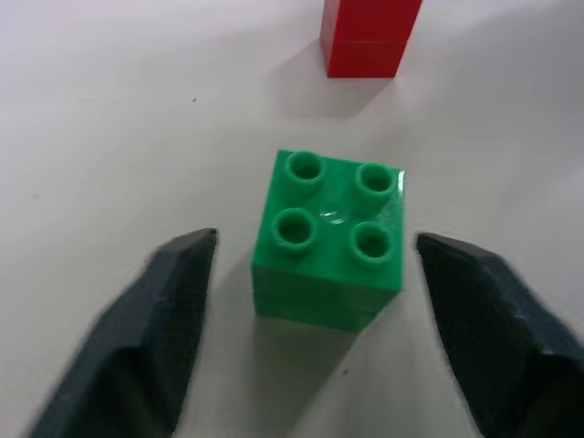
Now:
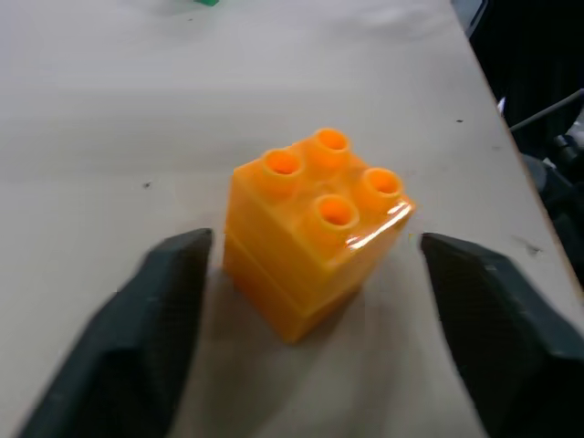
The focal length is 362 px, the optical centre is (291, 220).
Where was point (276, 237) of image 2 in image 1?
moved
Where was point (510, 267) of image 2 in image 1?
on the gripper
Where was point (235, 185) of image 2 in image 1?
moved
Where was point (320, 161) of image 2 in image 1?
moved
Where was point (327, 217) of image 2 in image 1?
moved
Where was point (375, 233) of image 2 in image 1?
moved
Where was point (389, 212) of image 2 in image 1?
moved
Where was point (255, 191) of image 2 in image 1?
moved
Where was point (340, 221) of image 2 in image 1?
moved
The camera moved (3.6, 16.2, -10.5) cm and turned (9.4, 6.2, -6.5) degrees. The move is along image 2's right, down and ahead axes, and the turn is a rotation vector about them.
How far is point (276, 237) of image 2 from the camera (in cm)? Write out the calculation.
Match in image 1: it moved, so can't triangulate
Depth by eye ~ 7.9 cm
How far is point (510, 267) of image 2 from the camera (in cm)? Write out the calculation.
Match in image 1: it moves with the camera, so can't triangulate
Depth by eye ~ 7.3 cm
